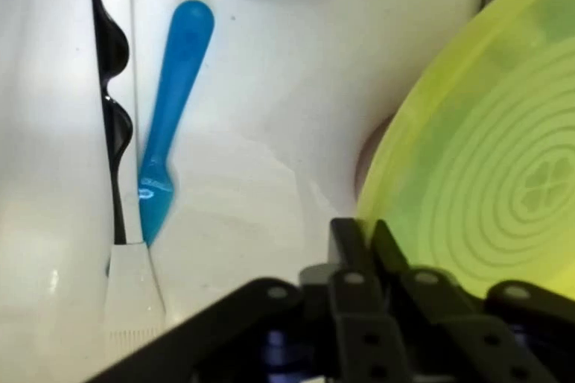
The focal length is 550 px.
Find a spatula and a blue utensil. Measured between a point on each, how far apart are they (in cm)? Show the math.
Spatula: at (119, 115), depth ≈ 30.2 cm
Blue utensil: at (177, 80), depth ≈ 30.2 cm
Gap across the image ≈ 3.8 cm
Depth gap = 30.2 − 30.2 = 0.0 cm
Distance = √(gap across the image² + depth gap²) = √(3.8² + 0.0²) = 3.8 cm
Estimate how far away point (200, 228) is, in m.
0.34
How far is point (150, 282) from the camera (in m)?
0.34
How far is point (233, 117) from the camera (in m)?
0.32
